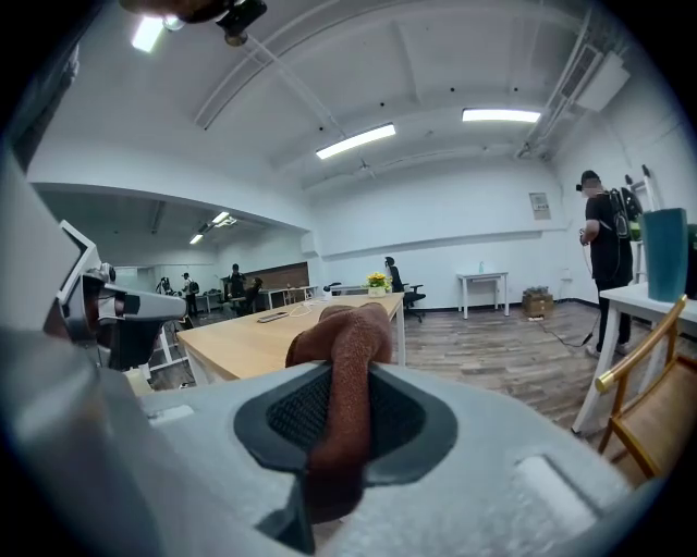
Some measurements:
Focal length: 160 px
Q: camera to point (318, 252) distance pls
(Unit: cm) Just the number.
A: 379.6
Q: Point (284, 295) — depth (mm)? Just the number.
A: 4053
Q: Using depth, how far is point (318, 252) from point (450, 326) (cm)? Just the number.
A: 307.3
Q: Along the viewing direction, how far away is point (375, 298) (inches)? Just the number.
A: 42.7
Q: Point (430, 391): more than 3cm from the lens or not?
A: yes
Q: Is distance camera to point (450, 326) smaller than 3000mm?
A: yes
